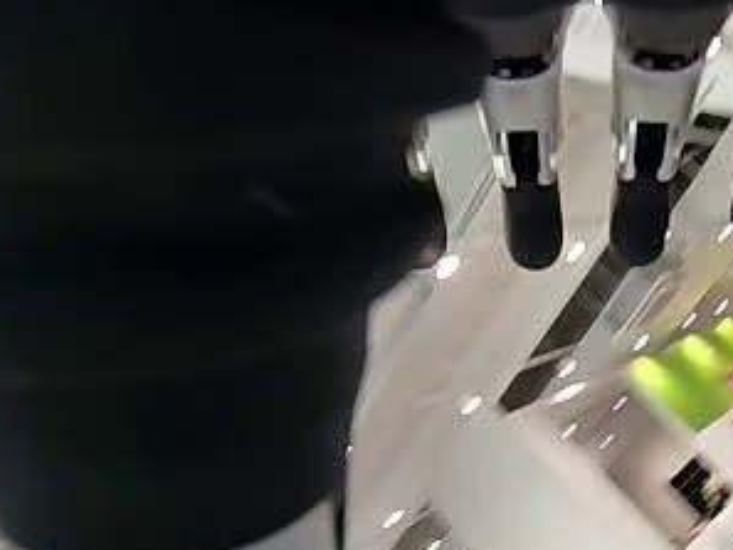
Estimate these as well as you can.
Range to the spot at pixel 127,164?
Options: 5 centimetres | 3 centimetres
5 centimetres

Please determine how far apart the spot at pixel 371,149 and the spot at pixel 20,186 are.
Options: 9 centimetres | 4 centimetres | 2 centimetres | 1 centimetre
2 centimetres

Any idea how far the spot at pixel 127,164 is from the spot at pixel 302,131, in cm? Roughly is fine.
1 centimetre

